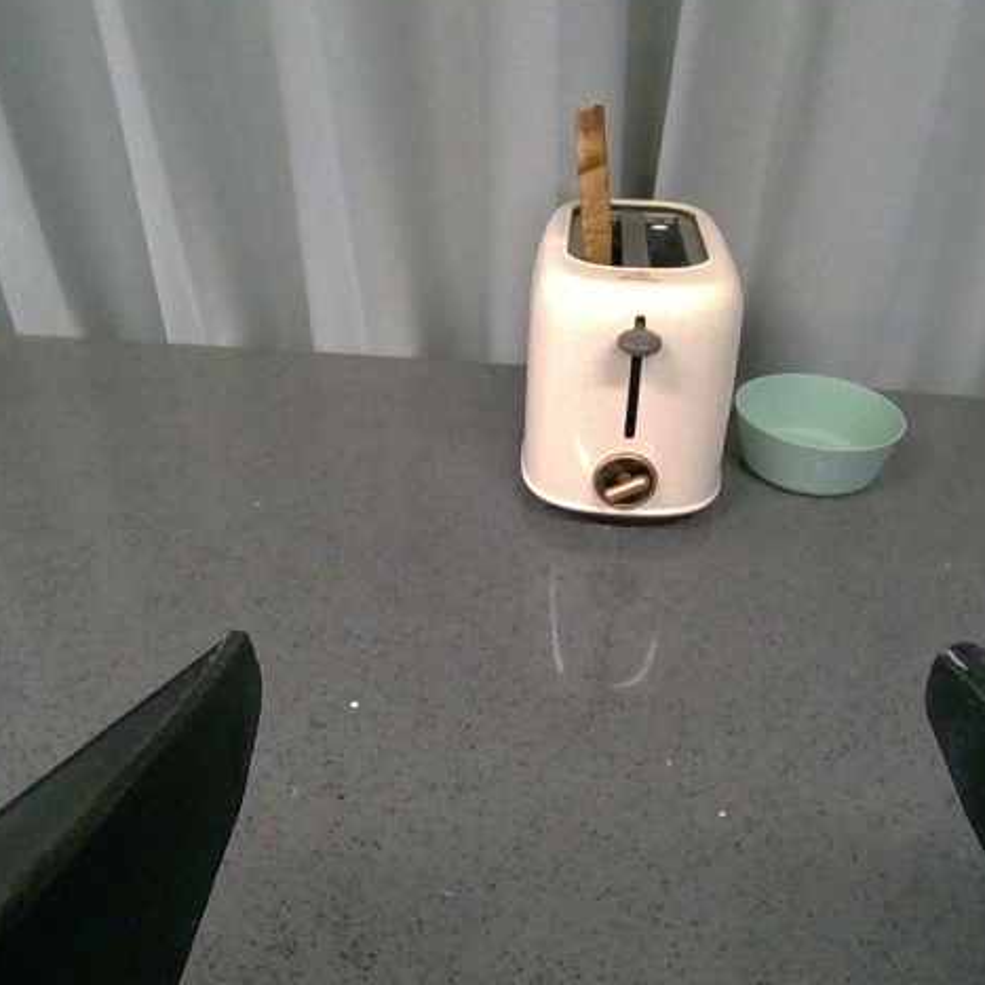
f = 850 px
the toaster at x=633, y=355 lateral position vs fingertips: Right 60 mm.
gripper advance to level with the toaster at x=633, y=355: 369 mm.
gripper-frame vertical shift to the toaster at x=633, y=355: Down 101 mm.
